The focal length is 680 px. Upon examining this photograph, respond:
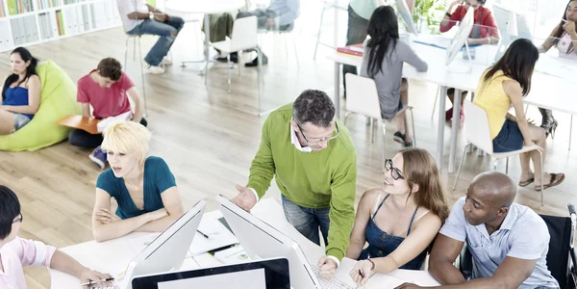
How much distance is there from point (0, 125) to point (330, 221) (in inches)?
146

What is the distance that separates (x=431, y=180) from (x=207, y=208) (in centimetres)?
221

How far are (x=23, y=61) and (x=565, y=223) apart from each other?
4455 millimetres

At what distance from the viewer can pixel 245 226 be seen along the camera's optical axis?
251 centimetres

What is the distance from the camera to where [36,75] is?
5.83 meters

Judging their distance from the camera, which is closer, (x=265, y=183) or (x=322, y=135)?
(x=322, y=135)

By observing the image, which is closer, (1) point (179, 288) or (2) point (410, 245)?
(1) point (179, 288)

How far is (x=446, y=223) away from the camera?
301 centimetres

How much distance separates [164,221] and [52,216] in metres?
1.89

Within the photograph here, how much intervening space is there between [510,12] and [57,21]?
418 cm

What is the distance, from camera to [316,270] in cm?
289

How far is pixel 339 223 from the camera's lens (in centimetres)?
300

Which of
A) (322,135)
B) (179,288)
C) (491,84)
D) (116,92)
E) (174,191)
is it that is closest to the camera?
(179,288)

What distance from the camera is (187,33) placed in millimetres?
7090

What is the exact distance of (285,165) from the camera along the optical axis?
323cm

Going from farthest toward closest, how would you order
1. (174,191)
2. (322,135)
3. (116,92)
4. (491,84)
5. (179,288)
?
(116,92) > (491,84) > (174,191) > (322,135) > (179,288)

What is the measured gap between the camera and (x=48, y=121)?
5887 millimetres

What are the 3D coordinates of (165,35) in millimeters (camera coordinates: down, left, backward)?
(-1078, 1211, -6750)

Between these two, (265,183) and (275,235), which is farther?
(265,183)

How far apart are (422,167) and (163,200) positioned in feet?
4.07

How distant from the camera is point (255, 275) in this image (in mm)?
2320

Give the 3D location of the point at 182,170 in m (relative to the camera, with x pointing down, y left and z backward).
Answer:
(0.21, 0.85, -5.44)

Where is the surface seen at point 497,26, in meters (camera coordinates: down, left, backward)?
(-1.01, -1.80, -5.88)
